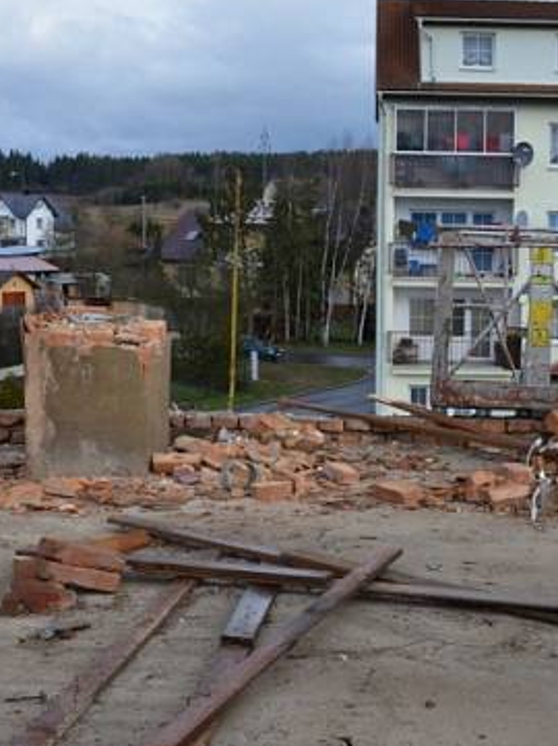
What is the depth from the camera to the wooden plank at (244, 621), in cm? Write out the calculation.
Edge pixels: (261, 589), (233, 645)
Real size across the view ≈ 25.4 cm
Size in the image = √((261 − 233)² + (645 − 589)²) = 63 px
Focal length ≈ 1350 px
Depth = focal length × real size ÷ size in the image = 1350 × 25.4 ÷ 63 = 544.3 cm
